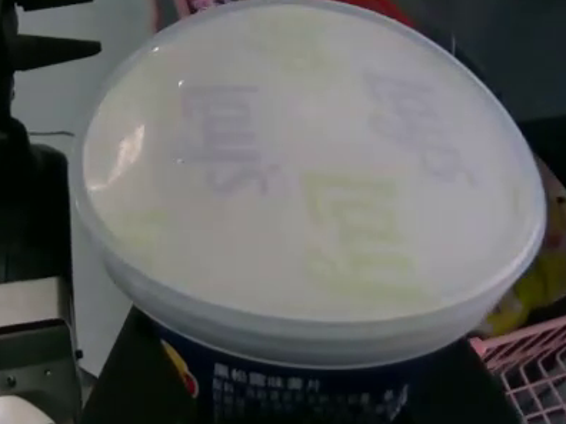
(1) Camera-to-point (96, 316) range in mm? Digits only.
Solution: 1119
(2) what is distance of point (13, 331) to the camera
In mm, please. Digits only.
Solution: 406
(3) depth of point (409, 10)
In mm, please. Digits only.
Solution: 254
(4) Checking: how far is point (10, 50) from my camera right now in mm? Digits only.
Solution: 370
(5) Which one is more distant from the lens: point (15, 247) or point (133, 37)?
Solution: point (133, 37)
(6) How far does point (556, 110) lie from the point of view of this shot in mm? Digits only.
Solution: 234
